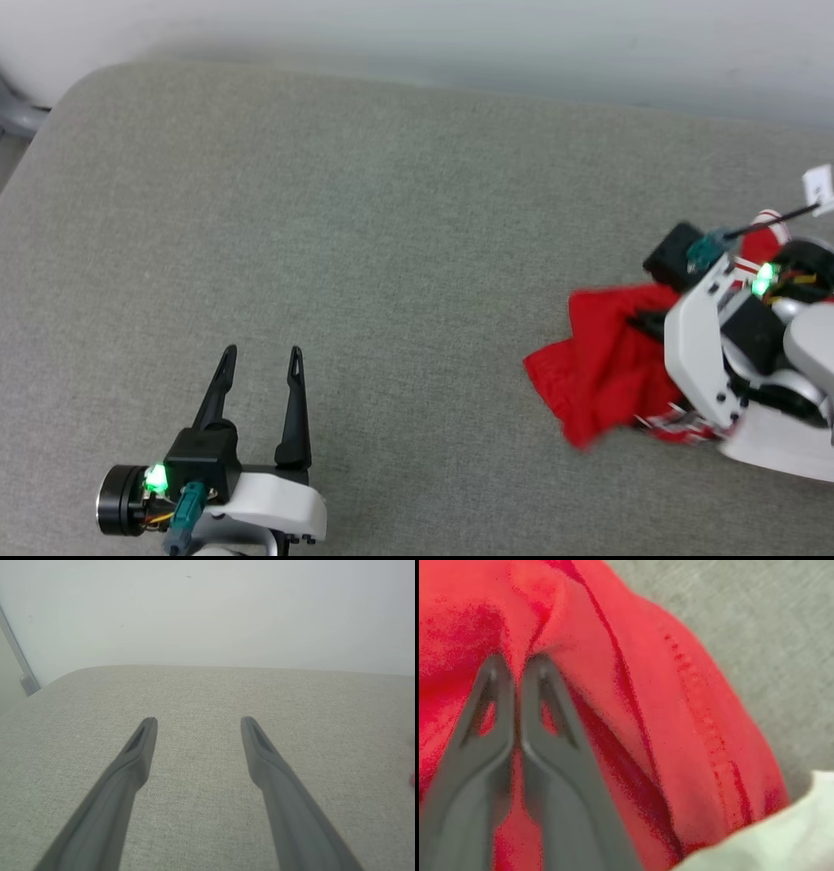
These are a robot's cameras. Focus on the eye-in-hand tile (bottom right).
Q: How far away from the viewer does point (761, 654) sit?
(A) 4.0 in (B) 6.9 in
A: B
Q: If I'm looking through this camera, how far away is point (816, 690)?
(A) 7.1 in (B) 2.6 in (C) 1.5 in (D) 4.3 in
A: A
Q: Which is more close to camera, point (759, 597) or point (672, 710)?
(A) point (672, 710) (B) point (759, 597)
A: A
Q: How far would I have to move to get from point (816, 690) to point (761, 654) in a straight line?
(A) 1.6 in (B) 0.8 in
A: B
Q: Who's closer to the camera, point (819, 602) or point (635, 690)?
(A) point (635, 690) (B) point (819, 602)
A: A
